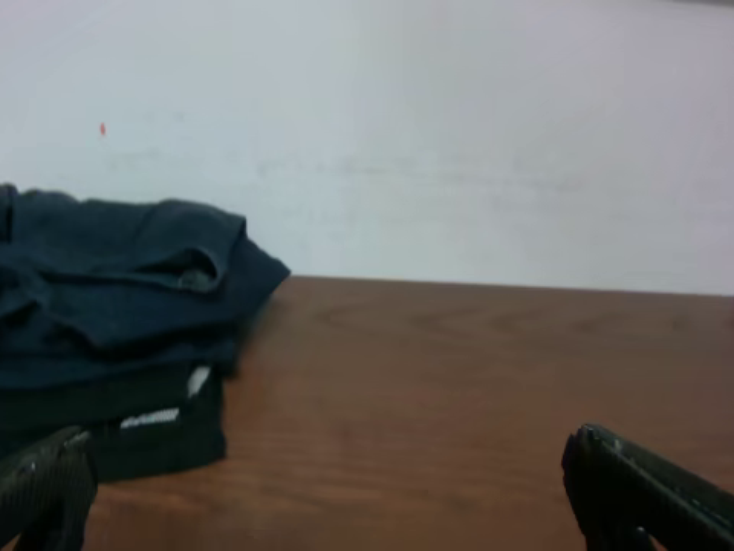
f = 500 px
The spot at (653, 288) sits 728 mm from the camera.
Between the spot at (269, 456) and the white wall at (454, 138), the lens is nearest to the spot at (269, 456).
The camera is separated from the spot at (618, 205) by 663 mm.
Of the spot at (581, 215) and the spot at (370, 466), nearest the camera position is the spot at (370, 466).
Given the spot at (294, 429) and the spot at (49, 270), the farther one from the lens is the spot at (294, 429).
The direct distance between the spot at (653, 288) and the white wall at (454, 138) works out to 376 mm.
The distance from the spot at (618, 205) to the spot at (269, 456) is 546 mm.
